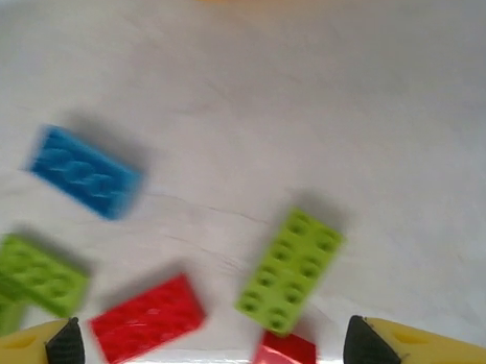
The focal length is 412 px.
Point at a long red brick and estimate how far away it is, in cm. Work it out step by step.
Position in the image: (147, 319)
Opposite edges: (99, 345), (196, 297)
Span in pixels = sqrt((196 - 99)^2 + (345 - 297)^2) = 108 px
True span ≈ 6.5 cm
Distance from the camera = focal length * true span / span in pixels = 412 * 6.5 / 108 = 24.8 cm
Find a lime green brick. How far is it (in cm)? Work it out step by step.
Position in the image: (289, 269)
Opposite edges: (258, 324), (320, 220)
Span in pixels = sqrt((320 - 258)^2 + (324 - 220)^2) = 121 px
True span ≈ 6.4 cm
Distance from the camera = focal length * true span / span in pixels = 412 * 6.4 / 121 = 21.8 cm
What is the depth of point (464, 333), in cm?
21.1
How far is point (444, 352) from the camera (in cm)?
7.1
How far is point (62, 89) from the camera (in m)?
0.264
